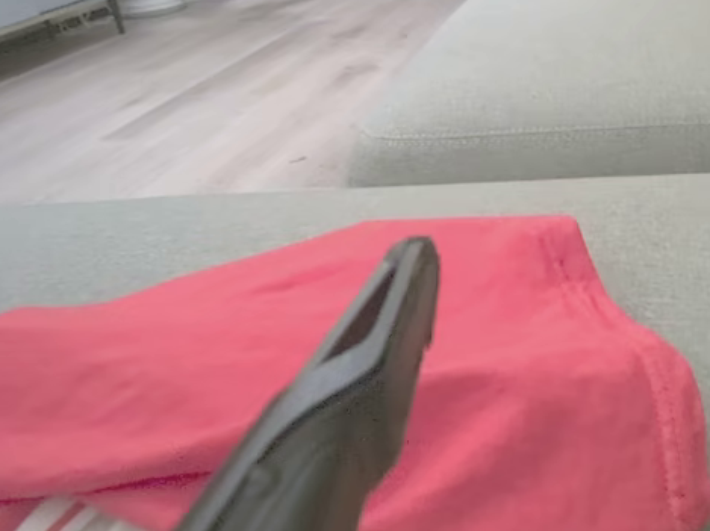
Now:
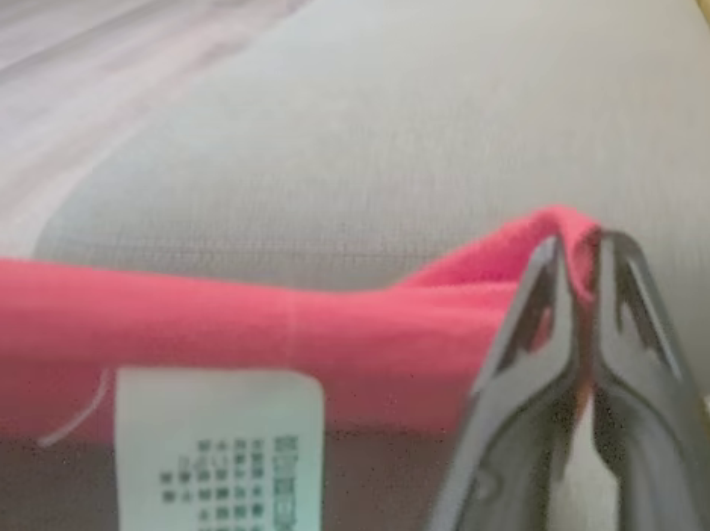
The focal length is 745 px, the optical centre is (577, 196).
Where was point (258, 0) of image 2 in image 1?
[370, 31]
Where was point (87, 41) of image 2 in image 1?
[234, 73]
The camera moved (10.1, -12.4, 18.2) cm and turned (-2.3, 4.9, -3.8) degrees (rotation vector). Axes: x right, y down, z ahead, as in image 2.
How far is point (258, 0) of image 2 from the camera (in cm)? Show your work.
Same point in image 1: (370, 31)
Lens distortion: small
Corrected for the turn = (370, 31) rotated by (2.3, -4.9, 3.8) degrees = (310, -22)
Shift in x = 310 - 258 = 52 px
Pixels from centre = 310 - 577 = -267 px
Depth = (focal length * move right - pixels from centre * move ahead) / shift = (745 * 10.1 - (-267) * 18.2) / 52 = (7524.5 - (-4859.4)) / 52 = 12383.9 / 52 = 238.2 cm
